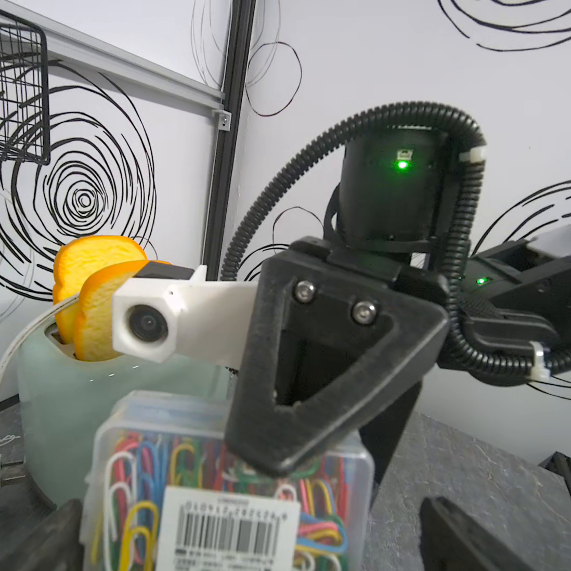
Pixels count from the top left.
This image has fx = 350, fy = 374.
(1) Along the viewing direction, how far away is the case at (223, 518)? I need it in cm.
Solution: Approximately 7.9 cm.
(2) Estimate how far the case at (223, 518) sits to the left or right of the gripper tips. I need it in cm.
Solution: 0.7 cm left.
